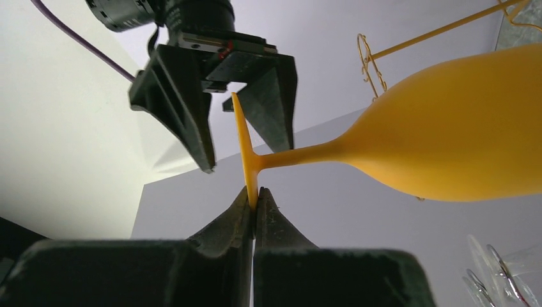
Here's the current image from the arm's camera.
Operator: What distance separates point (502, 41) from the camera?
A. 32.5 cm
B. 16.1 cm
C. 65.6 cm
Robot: C
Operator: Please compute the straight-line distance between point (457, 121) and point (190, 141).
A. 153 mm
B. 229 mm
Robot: A
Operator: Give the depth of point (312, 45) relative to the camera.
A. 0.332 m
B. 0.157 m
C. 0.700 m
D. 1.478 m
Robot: C
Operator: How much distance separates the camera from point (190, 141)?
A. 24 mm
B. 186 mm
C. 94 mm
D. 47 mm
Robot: B
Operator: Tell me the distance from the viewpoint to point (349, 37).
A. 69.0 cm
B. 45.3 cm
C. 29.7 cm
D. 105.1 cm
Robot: A
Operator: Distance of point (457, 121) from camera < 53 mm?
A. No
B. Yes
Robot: A
